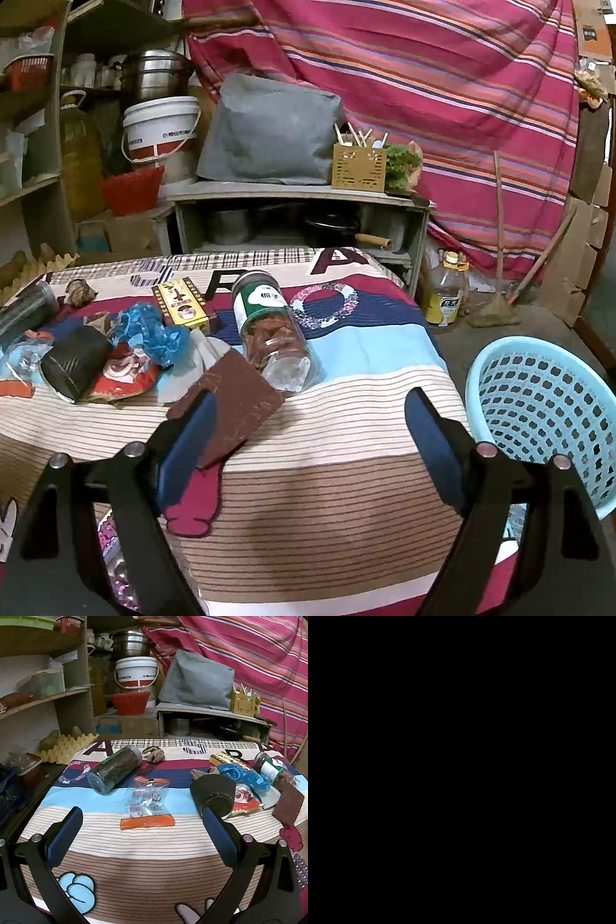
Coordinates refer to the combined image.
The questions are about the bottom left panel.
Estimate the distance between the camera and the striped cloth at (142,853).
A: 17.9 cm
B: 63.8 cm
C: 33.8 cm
A
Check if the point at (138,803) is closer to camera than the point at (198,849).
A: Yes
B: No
B
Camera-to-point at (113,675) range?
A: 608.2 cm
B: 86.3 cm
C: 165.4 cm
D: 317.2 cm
B
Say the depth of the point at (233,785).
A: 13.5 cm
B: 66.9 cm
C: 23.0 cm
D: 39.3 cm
C
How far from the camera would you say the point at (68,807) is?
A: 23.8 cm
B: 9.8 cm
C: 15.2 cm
A
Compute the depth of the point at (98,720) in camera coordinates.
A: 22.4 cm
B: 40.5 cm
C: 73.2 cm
C
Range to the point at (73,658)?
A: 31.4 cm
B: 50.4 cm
B
